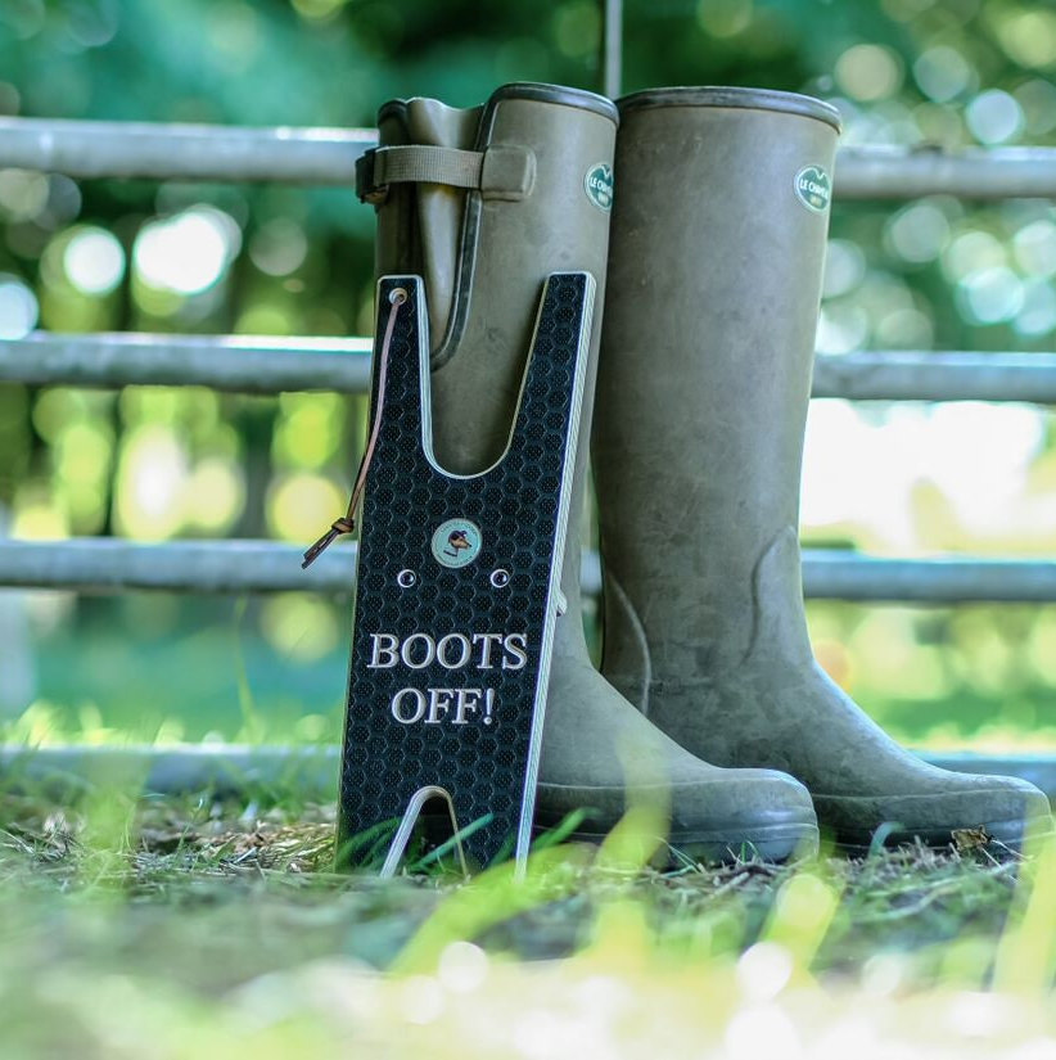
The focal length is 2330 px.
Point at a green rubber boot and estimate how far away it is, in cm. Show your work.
Pixel: (475, 418)
Endpoints: (450, 109), (681, 848)
Span in the image = sqrt((681 - 450)^2 + (848 - 109)^2) = 774 px
Physical span: about 42.4 cm
Distance from the camera = focal length * physical span / span in the image = 2330 * 42.4 / 774 = 127.6 cm
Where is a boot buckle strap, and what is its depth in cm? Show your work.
Pixel: (446, 170)
Endpoints: (356, 170), (535, 170)
Span in the image = 535 - 356 = 179 px
Physical span: about 9.7 cm
Distance from the camera = focal length * physical span / span in the image = 2330 * 9.7 / 179 = 126.3 cm
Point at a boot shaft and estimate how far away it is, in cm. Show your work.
Pixel: (707, 351)
Endpoints: (676, 649), (732, 89)
Span in the image = sqrt((732 - 676)^2 + (649 - 89)^2) = 563 px
Physical span: about 33.1 cm
Distance from the camera = focal length * physical span / span in the image = 2330 * 33.1 / 563 = 137.0 cm
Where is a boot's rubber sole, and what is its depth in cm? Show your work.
Pixel: (716, 840)
Endpoints: (536, 833), (816, 846)
Span in the image = sqrt((816 - 536)^2 + (846 - 833)^2) = 280 px
Physical span: about 14.6 cm
Distance from the camera = focal length * physical span / span in the image = 2330 * 14.6 / 280 = 121.5 cm
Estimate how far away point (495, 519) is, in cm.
123.3
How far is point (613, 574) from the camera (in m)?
1.403
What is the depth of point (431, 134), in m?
1.271
